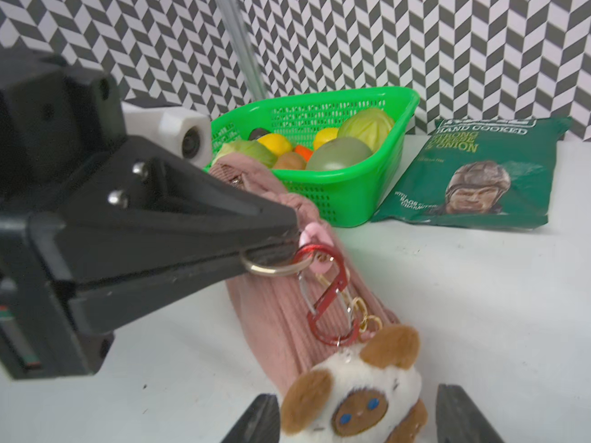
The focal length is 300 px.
Operator: what in-plane offset gets the end effector aligned with the decoration at column 355, row 408 in the wrist cam view
I need it in m.
Robot: right 0.005, down 0.040
Operator: Ignoring left-right and up-down, how far ahead of the fingers along the tool axis is the decoration at column 355, row 408 (m)? Number only.
Robot: 0.025
